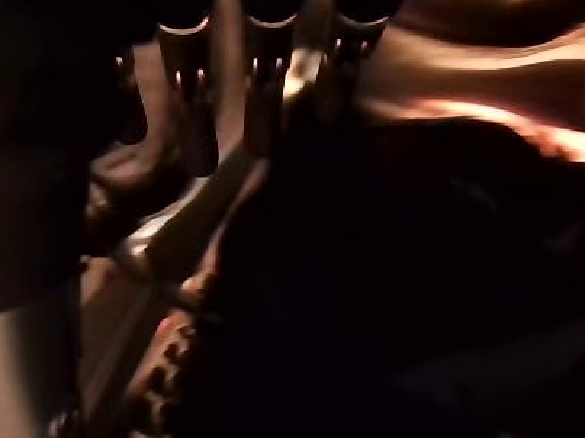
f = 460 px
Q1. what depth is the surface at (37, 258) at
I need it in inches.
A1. 2 inches.

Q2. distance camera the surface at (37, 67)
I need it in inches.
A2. 2 inches.

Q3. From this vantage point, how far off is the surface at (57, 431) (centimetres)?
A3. 7 centimetres.

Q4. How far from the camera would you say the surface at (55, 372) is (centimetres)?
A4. 7 centimetres.

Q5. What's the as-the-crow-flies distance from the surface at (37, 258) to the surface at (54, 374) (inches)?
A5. 1 inch.

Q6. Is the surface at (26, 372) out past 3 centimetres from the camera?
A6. Yes.

